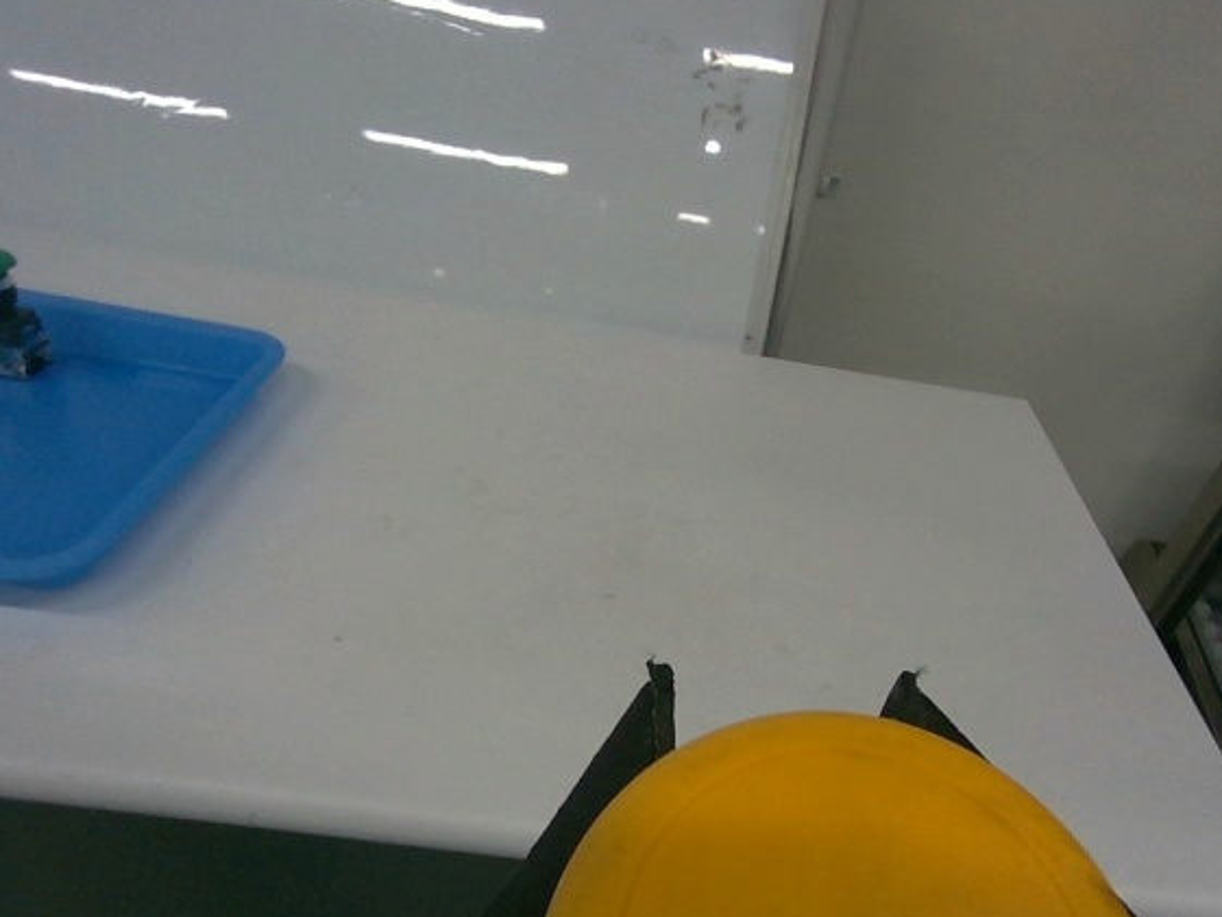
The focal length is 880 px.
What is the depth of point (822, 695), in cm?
47.6
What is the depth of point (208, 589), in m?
0.460
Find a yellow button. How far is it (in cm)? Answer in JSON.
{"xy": [844, 876], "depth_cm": 6.6}
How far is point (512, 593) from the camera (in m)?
0.497
